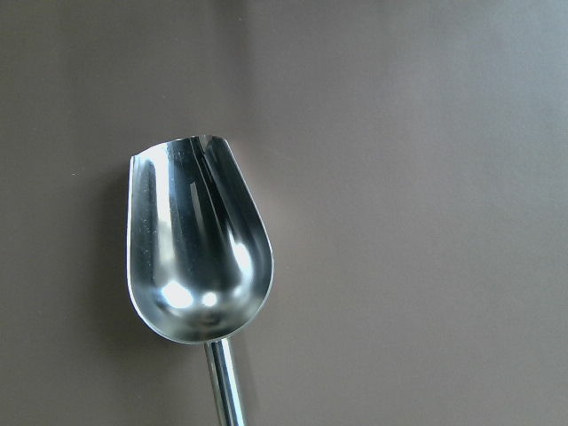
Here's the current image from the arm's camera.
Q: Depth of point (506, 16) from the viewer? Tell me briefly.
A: 0.320 m.
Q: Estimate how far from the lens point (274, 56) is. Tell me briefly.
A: Roughly 0.316 m.
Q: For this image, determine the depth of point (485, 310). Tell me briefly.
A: Roughly 0.319 m.
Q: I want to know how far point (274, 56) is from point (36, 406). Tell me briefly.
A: Looks like 0.324 m.
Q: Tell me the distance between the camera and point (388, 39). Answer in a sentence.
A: I'd say 0.318 m.
